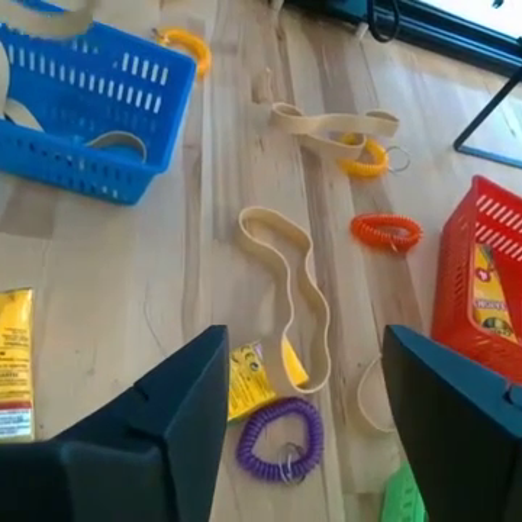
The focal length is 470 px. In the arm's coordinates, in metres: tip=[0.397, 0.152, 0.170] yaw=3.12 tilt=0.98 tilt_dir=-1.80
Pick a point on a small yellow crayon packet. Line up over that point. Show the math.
Small yellow crayon packet: at (250, 380)
Going straight down, the gripper lands at: (193, 471)
Gap right in the picture ≈ 0.026 m
Gap up in the picture ≈ 0.049 m
Picture right, in the arm's axes = (cos(yaw), sin(yaw)) = (cos(3.12), sin(3.12)) = (-1.000, 0.022)
Picture up, in the arm's axes = (-sin(yaw), cos(yaw)) = (-0.022, -1.000)
Move = gap right × picture right + gap up × picture up = 0.026 × (-1.000, 0.022) + 0.049 × (-0.022, -1.000) = (-0.027, -0.048) m
Target = tip + move = (0.397, 0.152) + (-0.027, -0.048) = (0.370, 0.104) m
Length of the move = √((-0.027)² + (-0.048)²) = 0.055 m
Lined up already (within 0.02 m)? 0.055 ≥ 0.02, so no
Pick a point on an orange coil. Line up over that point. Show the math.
Orange coil: at (384, 229)
Going straight down, the gripper lands at: (193, 471)
Gap right in the picture ≈ 0.144 m
Gap up in the picture ≈ 0.197 m
Picture right, in the arm's axes = (cos(yaw), sin(yaw)) = (cos(3.12), sin(3.12)) = (-1.000, 0.022)
Picture up, in the arm's axes = (-sin(yaw), cos(yaw)) = (-0.022, -1.000)
Move = gap right × picture right + gap up × picture up = 0.144 × (-1.000, 0.022) + 0.197 × (-0.022, -1.000) = (-0.148, -0.194) m
Target = tip + move = (0.397, 0.152) + (-0.148, -0.194) = (0.249, -0.042) m
Length of the move = √((-0.148)² + (-0.194)²) = 0.244 m
Lined up already (within 0.02 m)? 0.244 ≥ 0.02, so no
